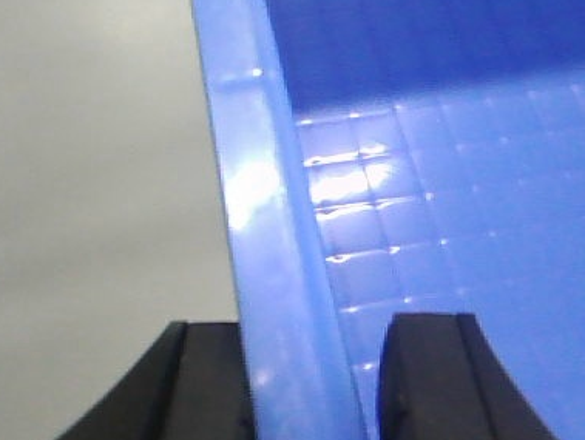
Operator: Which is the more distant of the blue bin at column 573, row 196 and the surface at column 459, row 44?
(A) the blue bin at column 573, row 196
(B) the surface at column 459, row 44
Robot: B
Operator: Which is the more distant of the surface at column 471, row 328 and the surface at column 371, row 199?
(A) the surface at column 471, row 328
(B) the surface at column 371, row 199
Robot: B
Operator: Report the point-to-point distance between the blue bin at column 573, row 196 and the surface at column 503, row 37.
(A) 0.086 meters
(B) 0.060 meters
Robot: A
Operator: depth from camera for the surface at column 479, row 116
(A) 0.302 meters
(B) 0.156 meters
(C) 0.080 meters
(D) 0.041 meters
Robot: A
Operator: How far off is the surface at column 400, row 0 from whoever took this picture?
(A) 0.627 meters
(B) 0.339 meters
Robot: B
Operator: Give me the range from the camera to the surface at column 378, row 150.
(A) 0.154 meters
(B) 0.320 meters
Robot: B
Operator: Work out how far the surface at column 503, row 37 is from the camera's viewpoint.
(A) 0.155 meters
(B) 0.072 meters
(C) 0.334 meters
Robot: C
